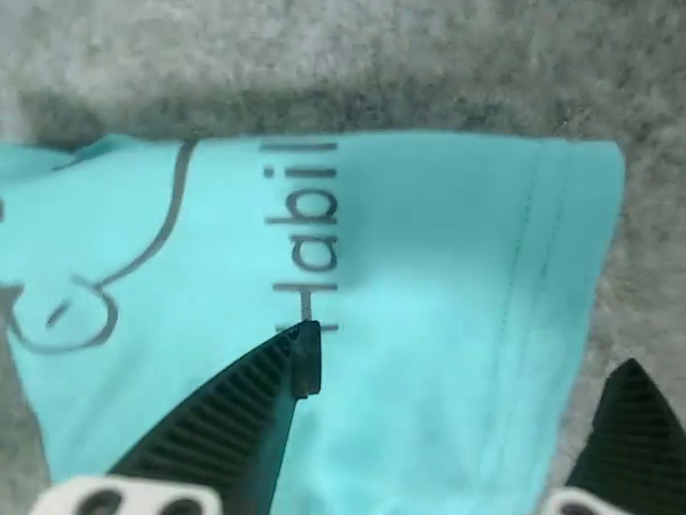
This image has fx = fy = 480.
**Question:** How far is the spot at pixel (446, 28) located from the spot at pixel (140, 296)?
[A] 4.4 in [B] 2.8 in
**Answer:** A

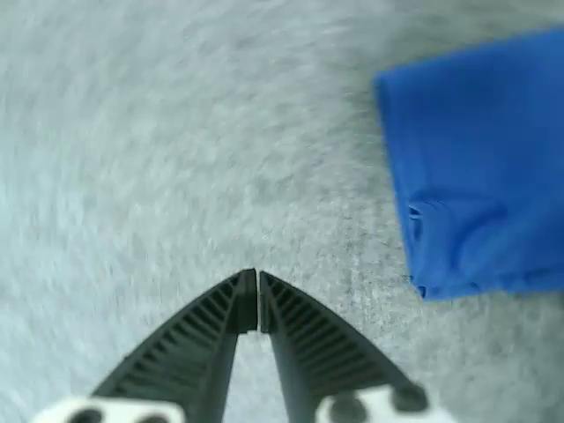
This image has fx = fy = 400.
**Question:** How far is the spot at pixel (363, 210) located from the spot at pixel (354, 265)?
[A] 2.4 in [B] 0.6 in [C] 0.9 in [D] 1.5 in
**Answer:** D

